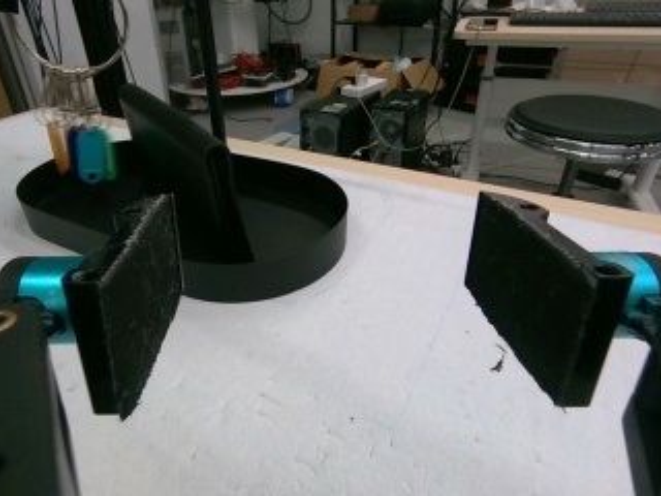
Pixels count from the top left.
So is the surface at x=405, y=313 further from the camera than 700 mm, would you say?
no

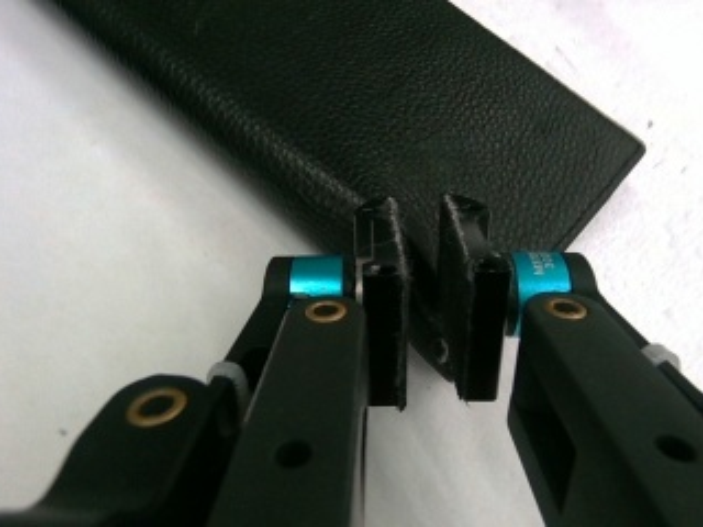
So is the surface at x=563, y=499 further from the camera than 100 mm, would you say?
no

